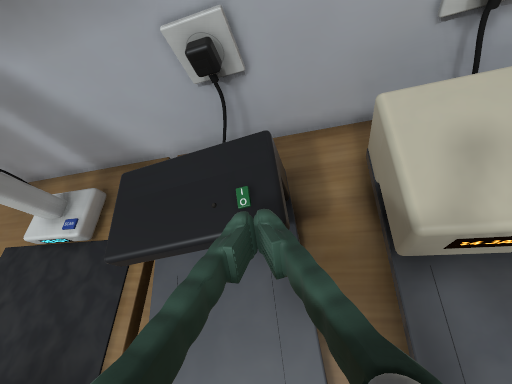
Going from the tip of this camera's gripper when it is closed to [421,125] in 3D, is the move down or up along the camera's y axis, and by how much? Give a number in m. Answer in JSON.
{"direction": "up", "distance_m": 0.095}

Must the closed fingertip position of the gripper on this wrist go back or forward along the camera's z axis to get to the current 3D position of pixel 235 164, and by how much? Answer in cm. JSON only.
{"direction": "forward", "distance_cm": 14.5}

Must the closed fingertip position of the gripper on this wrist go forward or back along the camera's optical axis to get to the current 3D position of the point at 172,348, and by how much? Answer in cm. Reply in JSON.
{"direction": "back", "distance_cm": 8.5}

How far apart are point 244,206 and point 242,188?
0.074ft

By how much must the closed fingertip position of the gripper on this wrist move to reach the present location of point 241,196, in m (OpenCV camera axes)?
(-0.017, -0.022, 0.112)

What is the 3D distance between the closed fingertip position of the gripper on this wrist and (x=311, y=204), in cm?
23.5

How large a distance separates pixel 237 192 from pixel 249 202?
20 mm

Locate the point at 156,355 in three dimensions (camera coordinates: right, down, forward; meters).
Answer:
(-0.034, 0.056, 0.082)

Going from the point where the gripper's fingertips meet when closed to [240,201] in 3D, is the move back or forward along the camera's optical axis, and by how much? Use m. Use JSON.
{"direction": "forward", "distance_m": 0.110}

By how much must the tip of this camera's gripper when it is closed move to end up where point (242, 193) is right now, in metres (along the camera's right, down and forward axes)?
(-0.016, -0.026, 0.113)

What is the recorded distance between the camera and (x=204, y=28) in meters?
0.293

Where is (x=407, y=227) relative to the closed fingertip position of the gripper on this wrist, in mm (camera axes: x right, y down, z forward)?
(140, 5, 48)

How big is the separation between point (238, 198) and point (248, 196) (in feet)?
0.041

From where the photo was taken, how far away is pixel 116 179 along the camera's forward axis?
0.567m

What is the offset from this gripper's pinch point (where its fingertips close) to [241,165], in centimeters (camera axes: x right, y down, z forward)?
(-1.9, -6.2, 14.1)

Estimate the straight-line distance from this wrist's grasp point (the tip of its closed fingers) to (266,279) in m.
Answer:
0.195

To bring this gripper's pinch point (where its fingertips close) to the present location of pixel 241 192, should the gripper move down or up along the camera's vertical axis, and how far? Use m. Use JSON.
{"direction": "up", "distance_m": 0.027}

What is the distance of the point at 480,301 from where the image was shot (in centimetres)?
25.3

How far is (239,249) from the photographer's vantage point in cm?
14.1

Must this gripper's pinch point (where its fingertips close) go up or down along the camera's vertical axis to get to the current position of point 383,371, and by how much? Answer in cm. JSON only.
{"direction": "down", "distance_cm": 2.1}
